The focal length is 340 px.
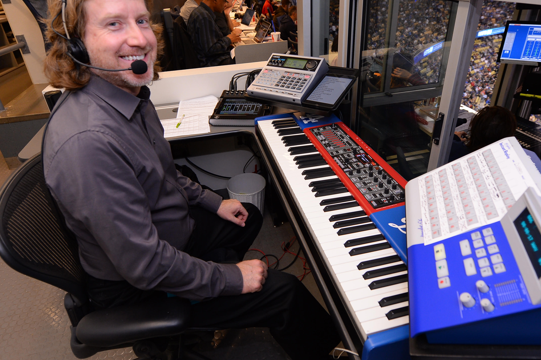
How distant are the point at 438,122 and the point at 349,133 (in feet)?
1.31

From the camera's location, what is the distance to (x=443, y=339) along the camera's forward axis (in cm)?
65

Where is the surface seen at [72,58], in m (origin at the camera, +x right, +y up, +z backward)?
(-0.60, 0.37, -1.05)

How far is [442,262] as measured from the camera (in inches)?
29.0

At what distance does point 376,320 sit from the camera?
826mm

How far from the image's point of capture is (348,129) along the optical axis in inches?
63.4

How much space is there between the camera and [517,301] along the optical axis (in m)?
0.57

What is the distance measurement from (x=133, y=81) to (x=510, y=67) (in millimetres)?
2537

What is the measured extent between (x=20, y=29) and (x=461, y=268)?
4.87 m

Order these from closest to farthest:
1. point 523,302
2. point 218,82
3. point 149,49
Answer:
point 523,302
point 149,49
point 218,82

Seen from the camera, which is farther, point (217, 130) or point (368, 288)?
point (217, 130)

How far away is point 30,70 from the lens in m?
4.11

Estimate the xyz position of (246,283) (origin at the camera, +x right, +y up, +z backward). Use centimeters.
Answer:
(-8, -34, -118)

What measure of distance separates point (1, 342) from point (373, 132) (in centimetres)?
227

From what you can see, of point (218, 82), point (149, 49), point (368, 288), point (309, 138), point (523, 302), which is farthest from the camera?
point (218, 82)

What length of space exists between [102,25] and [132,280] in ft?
2.57

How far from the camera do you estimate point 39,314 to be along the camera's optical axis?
1.95m

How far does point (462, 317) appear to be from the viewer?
61cm

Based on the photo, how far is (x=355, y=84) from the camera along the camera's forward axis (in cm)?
174

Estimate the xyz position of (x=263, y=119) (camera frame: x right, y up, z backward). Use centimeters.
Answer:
(-3, 33, -182)

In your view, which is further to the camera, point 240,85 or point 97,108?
point 240,85

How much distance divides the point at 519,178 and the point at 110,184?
1006 mm

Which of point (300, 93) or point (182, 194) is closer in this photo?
point (182, 194)
